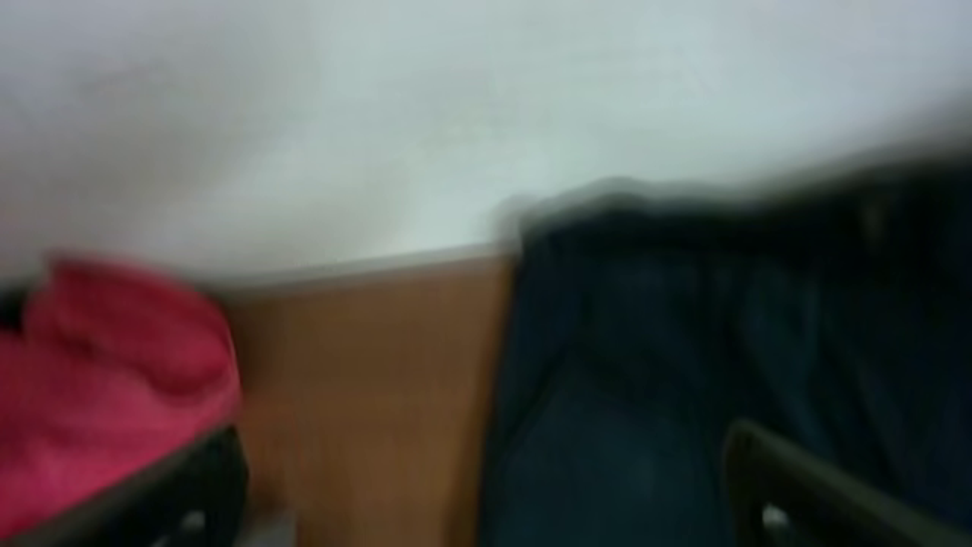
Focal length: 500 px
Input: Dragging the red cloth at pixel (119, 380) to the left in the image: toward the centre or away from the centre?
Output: Away from the centre
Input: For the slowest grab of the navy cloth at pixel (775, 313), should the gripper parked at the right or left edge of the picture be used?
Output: Left
